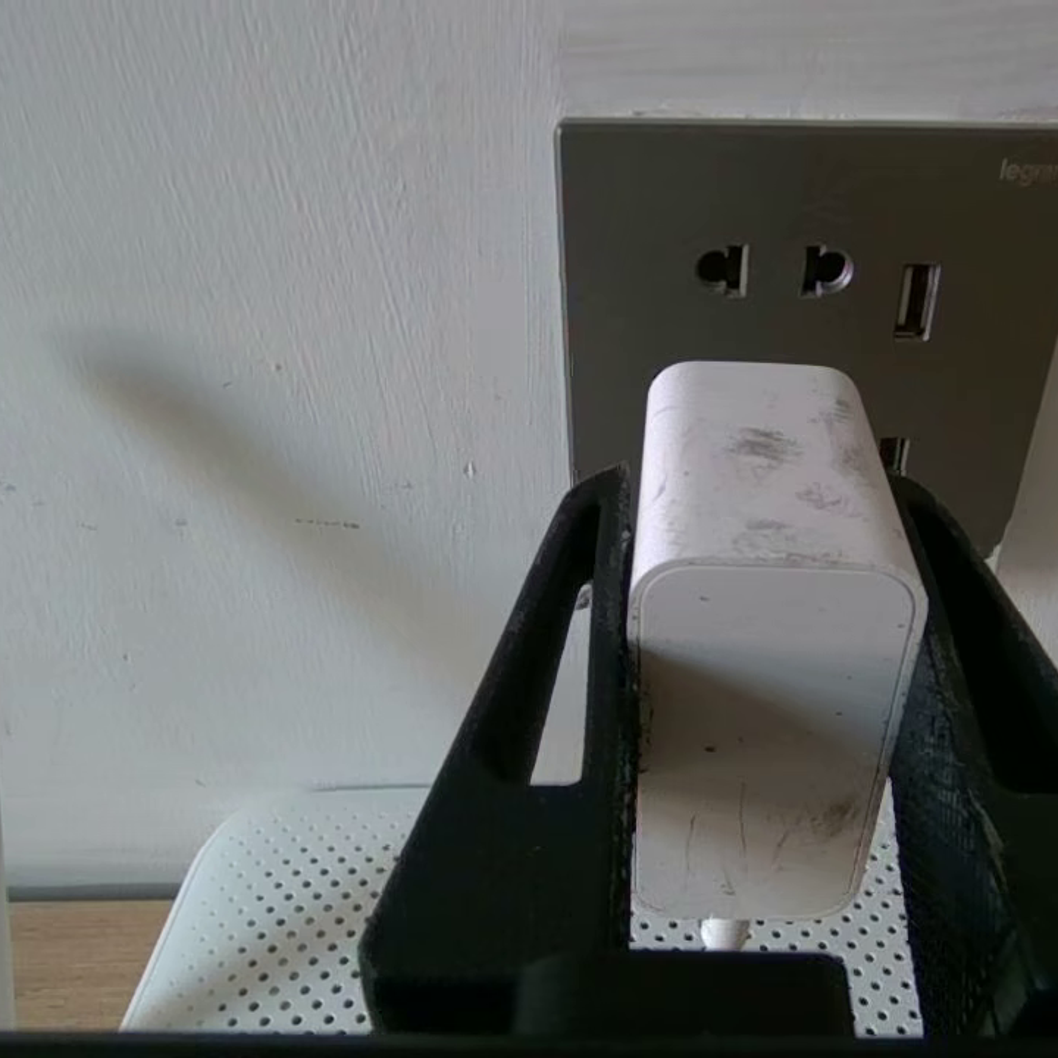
- The adapter — how wide is it in reality? Round it. Reply in plain English.
- Looks like 3 cm.
- From the image, estimate how long the adapter really is. Round it. Reply in plain English.
- 7 cm end to end.
- depth from camera for the router
Round it. Reply in plain English.
- It's 20 cm away.
